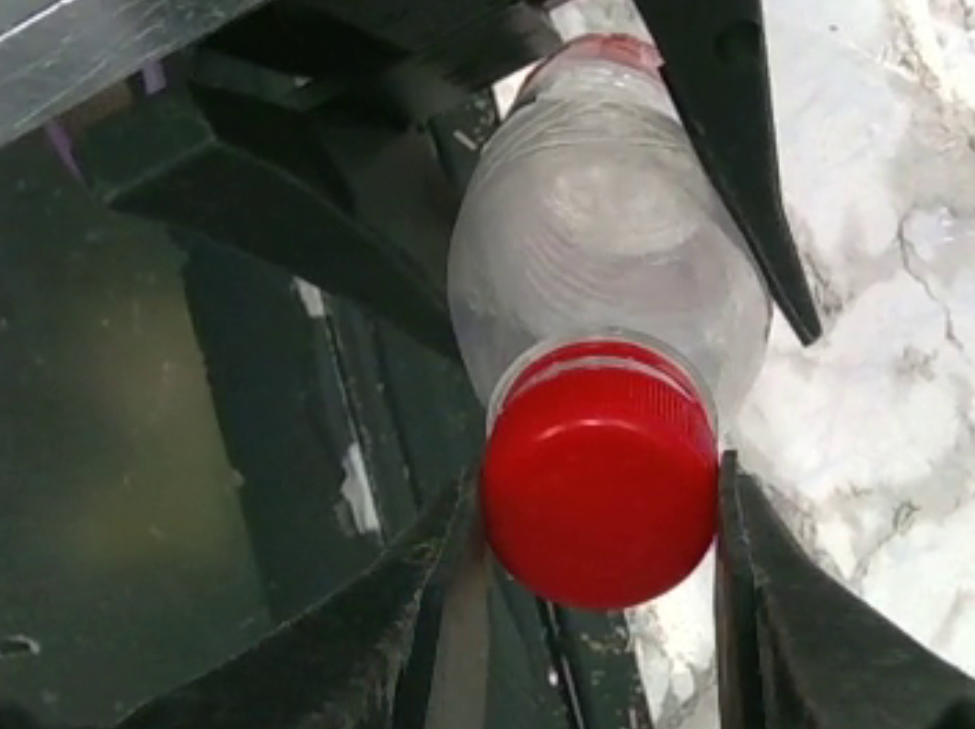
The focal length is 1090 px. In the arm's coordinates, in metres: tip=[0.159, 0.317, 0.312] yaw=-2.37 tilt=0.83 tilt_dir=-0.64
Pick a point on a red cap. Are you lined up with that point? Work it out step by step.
Red cap: at (600, 473)
Spot straight below the gripper: (609, 491)
Gap right in the image: about 0.003 m
Gap up in the image: about 0.006 m
Image right, in the arm's axes = (cos(yaw), sin(yaw)) = (cos(-2.37), sin(-2.37)) = (-0.717, -0.697)
Image up, in the arm's axes = (-sin(yaw), cos(yaw)) = (0.697, -0.717)
Move = gap right * image right + gap up * image up = 0.003 * (-0.717, -0.697) + 0.006 * (0.697, -0.717) = (0.002, -0.006) m
New position = tip + move = (0.159, 0.317) + (0.002, -0.006) = (0.161, 0.311) m
Length of the move = sqrt(0.002^2 + (-0.006)^2) = 0.006 m
Lined up (within 0.02 m)? 0.006 < 0.02, so yes
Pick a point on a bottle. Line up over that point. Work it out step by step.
Bottle: at (606, 285)
Spot straight below the gripper: (609, 491)
Gap right in the image: about -0.004 m
Gap up in the image: about 0.028 m
Image right, in the arm's axes = (cos(yaw), sin(yaw)) = (cos(-2.37), sin(-2.37)) = (-0.717, -0.697)
Image up, in the arm's axes = (-sin(yaw), cos(yaw)) = (0.697, -0.717)
Move = gap right * image right + gap up * image up = -0.004 * (-0.717, -0.697) + 0.028 * (0.697, -0.717) = (0.022, -0.017) m
New position = tip + move = (0.159, 0.317) + (0.022, -0.017) = (0.181, 0.300) m
Length of the move = sqrt(0.022^2 + (-0.017)^2) = 0.028 m
Lined up before moving (within 0.02 m)? 0.028 >= 0.02, so no
